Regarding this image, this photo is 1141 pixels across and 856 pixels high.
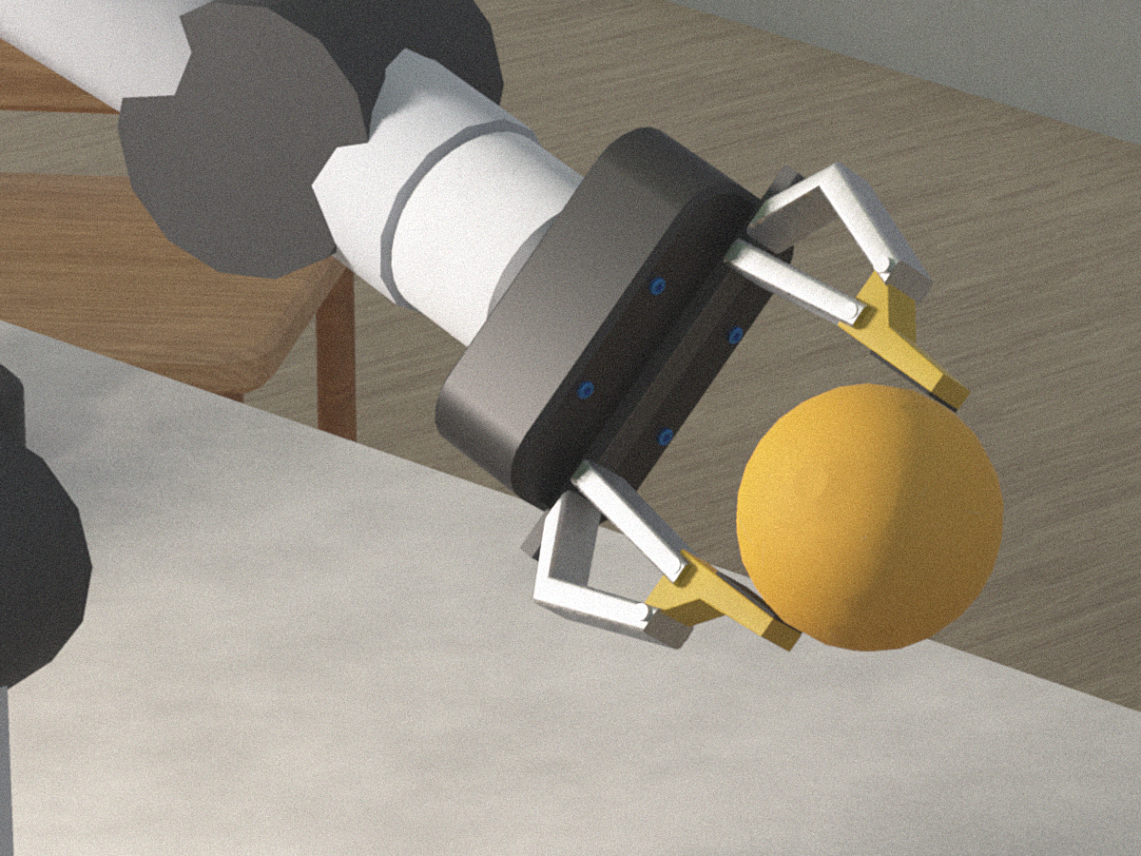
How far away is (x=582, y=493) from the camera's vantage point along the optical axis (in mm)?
1432

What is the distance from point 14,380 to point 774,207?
0.831 m

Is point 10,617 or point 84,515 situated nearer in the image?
point 10,617

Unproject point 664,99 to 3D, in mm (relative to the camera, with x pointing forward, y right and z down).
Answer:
(5819, 103, -361)

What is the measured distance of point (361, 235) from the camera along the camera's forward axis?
58.36 inches

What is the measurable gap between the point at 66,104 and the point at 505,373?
93.01 inches

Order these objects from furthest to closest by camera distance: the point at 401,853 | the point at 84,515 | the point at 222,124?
1. the point at 84,515
2. the point at 401,853
3. the point at 222,124

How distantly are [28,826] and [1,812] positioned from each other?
293 millimetres

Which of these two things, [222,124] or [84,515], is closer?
[222,124]

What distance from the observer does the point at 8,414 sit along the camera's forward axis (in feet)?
7.160

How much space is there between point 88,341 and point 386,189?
6.409 feet

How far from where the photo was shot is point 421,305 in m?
1.479

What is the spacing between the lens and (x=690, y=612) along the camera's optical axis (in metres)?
1.413

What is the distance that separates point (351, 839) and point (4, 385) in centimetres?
43.8

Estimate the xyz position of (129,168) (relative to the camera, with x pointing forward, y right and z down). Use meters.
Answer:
(1.517, -0.126, -0.074)

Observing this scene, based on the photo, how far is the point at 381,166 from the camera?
1476 mm

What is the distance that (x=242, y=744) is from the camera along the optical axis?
1909 mm

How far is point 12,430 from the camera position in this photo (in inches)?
86.15

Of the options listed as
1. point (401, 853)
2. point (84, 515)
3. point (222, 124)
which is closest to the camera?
point (222, 124)

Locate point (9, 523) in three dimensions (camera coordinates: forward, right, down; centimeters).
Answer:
(152.4, -16.1, 2.7)

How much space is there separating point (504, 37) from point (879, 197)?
2.591 ft

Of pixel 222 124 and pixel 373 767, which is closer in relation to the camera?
pixel 222 124

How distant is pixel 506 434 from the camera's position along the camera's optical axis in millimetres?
1429
